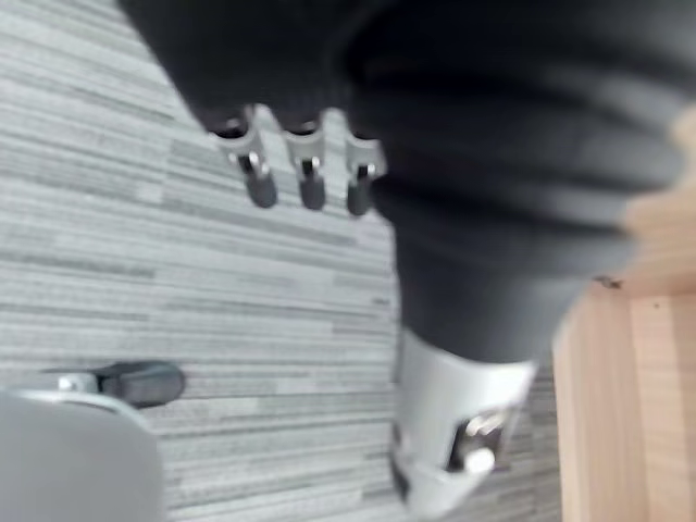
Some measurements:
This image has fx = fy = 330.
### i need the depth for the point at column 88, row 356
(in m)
About 0.491 m.

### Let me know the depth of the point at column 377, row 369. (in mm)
Roughly 723 mm from the viewpoint.

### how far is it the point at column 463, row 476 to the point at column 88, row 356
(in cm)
The distance is about 59.7 cm.

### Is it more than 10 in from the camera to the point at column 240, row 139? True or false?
False

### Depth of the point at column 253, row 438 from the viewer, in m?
0.582 m, roughly.

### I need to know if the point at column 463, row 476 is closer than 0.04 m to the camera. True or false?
False

